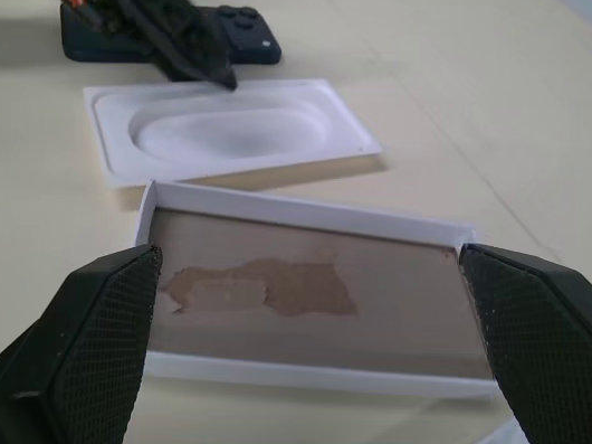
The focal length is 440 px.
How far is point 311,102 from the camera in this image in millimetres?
322

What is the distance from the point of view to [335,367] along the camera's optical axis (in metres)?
0.19

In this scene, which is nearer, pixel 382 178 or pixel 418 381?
pixel 418 381

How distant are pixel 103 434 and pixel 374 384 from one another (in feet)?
0.45

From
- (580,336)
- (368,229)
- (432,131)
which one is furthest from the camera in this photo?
(432,131)

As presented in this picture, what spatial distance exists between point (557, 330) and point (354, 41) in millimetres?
382

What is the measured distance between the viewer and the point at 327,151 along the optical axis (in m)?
0.29

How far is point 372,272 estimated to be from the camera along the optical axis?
22.7cm

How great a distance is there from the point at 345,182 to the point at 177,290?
0.411 ft

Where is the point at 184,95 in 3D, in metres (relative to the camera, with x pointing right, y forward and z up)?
(-0.075, 0.293, 0.085)

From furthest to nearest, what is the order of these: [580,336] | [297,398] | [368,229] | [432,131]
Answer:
[432,131] > [368,229] > [297,398] > [580,336]

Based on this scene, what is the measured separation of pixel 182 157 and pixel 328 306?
123 mm

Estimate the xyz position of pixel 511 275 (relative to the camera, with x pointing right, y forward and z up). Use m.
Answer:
(0.040, 0.084, -0.010)

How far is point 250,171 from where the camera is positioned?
0.26 m

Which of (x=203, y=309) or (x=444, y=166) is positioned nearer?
(x=203, y=309)

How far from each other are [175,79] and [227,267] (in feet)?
0.52

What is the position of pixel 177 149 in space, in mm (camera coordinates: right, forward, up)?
(-71, 260, 43)

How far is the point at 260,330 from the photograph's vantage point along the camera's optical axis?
0.627 ft

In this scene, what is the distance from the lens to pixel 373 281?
0.733 feet

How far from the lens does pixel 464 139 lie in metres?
0.33

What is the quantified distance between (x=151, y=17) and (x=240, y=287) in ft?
0.58

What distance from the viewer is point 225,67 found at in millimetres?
291
